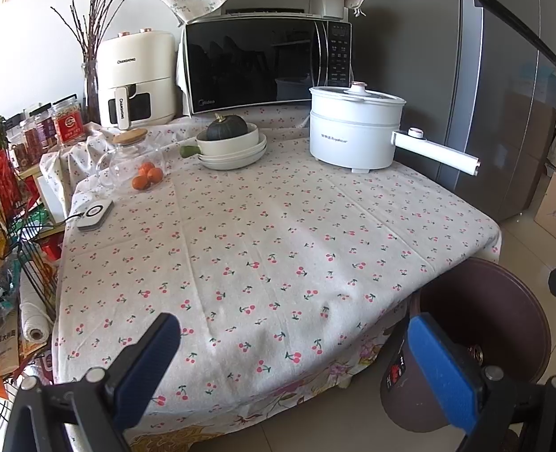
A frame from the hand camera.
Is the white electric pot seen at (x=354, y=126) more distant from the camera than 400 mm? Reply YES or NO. YES
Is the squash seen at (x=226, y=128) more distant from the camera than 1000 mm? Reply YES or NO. NO
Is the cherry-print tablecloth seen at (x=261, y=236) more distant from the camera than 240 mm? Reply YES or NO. YES
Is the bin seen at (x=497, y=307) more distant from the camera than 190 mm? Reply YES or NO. YES
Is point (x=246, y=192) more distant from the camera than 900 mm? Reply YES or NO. NO
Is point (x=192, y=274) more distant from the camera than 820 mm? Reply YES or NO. NO
